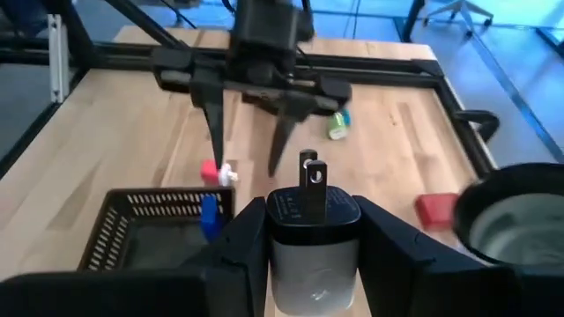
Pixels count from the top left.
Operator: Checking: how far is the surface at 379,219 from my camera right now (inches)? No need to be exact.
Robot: Approximately 3 inches
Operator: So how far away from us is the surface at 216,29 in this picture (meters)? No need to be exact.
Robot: Approximately 0.69 meters
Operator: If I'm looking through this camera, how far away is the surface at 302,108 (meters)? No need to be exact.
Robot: Approximately 0.26 meters
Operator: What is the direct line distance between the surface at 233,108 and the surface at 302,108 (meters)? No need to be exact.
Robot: Approximately 0.29 meters
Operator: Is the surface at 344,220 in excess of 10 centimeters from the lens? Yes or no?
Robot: No
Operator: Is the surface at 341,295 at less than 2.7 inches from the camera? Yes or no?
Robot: No
